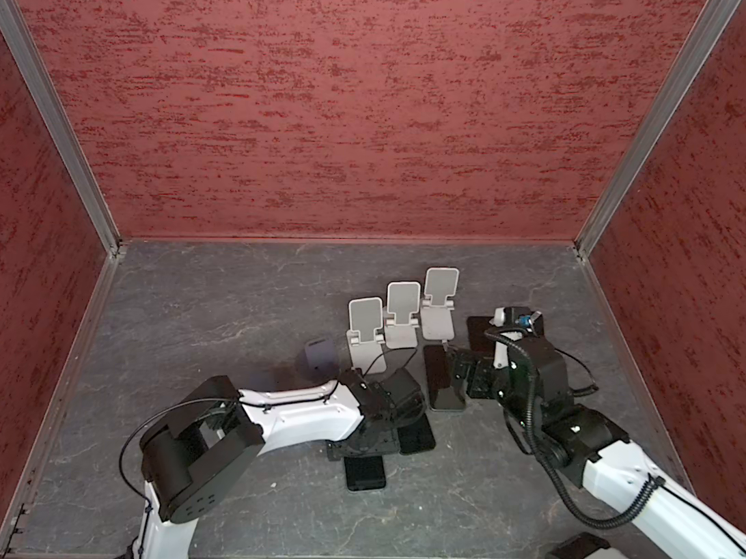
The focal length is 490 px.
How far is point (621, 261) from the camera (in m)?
1.14
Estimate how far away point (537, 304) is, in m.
1.12
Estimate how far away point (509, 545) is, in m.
0.81
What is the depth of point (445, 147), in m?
1.05
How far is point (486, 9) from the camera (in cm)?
83.7
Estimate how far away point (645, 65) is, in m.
0.92
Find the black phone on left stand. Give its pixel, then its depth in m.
(433, 380), 0.980 m
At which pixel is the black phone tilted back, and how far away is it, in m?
(425, 438), 0.904 m
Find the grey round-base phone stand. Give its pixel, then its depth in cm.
(320, 355), 95.5 cm
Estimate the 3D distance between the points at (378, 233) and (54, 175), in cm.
73.6
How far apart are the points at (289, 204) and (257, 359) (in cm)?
38.1
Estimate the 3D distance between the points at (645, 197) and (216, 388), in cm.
100.0
